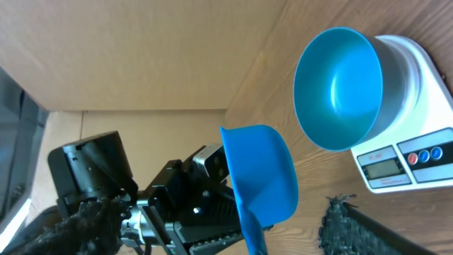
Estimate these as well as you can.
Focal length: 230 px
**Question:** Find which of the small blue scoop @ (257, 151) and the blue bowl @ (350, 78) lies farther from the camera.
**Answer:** The blue bowl.

